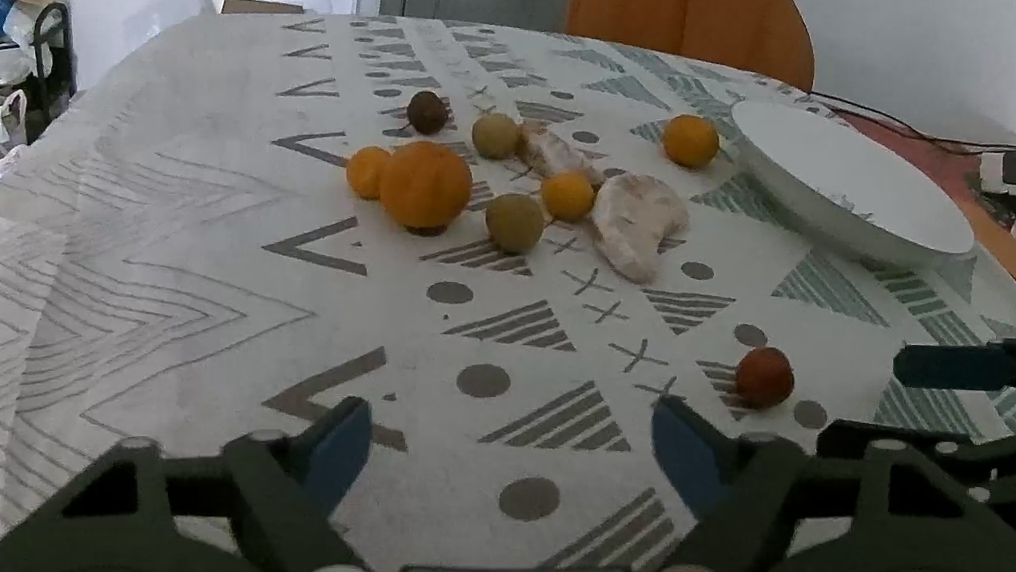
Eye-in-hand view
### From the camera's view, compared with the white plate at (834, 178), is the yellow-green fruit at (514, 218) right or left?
Left.

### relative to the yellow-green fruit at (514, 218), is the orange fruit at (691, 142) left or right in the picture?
Right.

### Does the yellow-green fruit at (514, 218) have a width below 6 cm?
Yes.

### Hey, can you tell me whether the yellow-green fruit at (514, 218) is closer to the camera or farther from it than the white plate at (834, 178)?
Closer.

